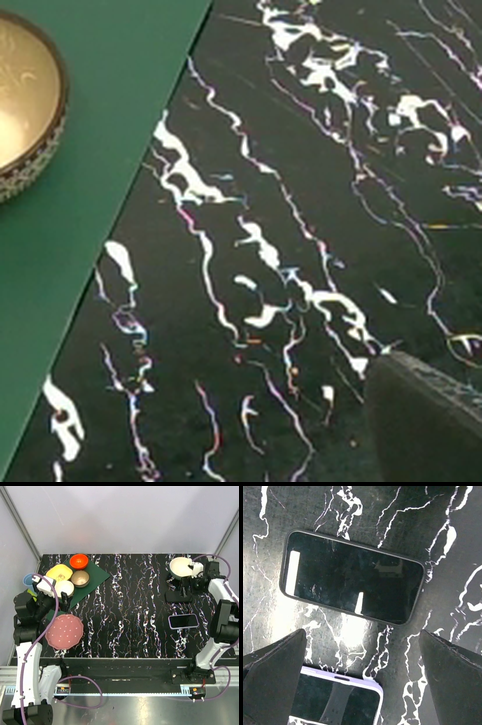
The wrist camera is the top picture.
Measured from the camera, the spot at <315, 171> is 49 centimetres away.
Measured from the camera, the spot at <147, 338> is 44 centimetres away.
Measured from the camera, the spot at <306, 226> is 47 centimetres away.
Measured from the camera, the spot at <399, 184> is 49 centimetres away.
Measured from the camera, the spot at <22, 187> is 43 centimetres away.
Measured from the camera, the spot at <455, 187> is 49 centimetres away.
